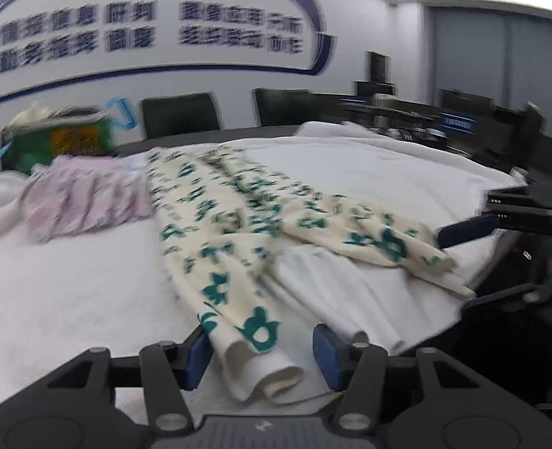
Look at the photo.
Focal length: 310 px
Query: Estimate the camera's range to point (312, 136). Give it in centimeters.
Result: about 90.2cm
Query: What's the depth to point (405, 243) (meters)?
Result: about 0.225m
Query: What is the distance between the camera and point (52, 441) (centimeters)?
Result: about 3.7cm
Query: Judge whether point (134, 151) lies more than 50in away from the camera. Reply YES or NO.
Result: NO
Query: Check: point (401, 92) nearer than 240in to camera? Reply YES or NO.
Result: YES
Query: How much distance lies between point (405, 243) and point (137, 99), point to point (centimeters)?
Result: about 268.3cm
